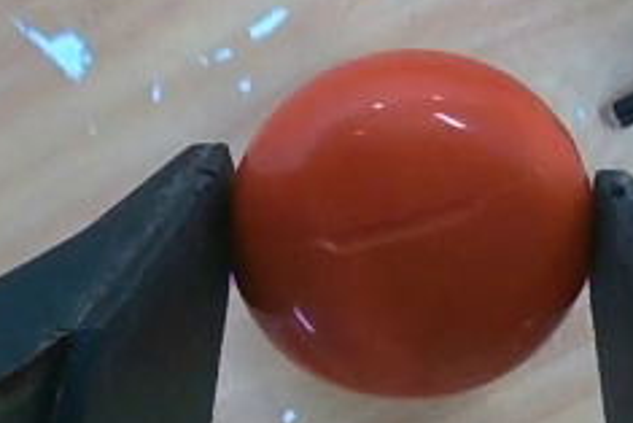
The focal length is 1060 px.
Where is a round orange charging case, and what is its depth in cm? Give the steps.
Location: (410, 195)
Edge pixels: (235, 223), (591, 223)
Span in the image = 591 - 235 = 356 px
Real span: about 4.6 cm
Depth = focal length * real span / span in the image = 1060 * 4.6 / 356 = 13.7 cm
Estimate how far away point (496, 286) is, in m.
0.13
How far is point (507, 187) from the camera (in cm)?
13.1
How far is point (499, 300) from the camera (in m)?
0.13
